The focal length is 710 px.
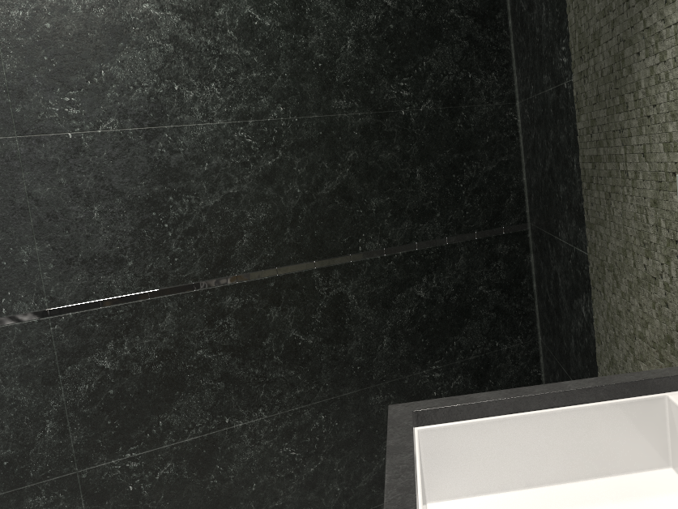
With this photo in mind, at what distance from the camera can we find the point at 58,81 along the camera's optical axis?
8.01 feet

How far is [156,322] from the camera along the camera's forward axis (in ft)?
8.56

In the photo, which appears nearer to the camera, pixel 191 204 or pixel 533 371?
pixel 191 204

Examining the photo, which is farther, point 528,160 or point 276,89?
point 528,160

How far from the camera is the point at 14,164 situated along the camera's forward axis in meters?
2.42

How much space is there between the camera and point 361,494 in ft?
9.68

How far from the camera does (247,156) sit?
2674 mm

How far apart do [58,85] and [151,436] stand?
1.20 m

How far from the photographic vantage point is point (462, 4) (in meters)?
2.95

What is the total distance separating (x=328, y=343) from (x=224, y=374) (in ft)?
1.32

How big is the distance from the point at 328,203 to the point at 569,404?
1808 millimetres

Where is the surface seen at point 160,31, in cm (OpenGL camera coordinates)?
(-59, 76, -254)

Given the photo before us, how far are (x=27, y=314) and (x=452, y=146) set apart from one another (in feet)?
5.46

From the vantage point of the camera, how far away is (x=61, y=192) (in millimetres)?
2470

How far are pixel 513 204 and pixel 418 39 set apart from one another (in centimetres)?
84

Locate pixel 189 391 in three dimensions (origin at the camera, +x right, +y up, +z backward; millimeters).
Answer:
(-515, -482, -2668)

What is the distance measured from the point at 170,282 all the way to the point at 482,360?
4.47ft

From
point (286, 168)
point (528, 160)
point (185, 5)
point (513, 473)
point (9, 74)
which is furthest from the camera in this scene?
point (528, 160)

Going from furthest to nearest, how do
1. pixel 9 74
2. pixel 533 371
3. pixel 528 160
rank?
1. pixel 533 371
2. pixel 528 160
3. pixel 9 74

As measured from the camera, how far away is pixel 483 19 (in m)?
2.99

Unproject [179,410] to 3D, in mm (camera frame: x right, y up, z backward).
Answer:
(-548, -547, -2660)

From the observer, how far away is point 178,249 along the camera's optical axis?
2.61 meters
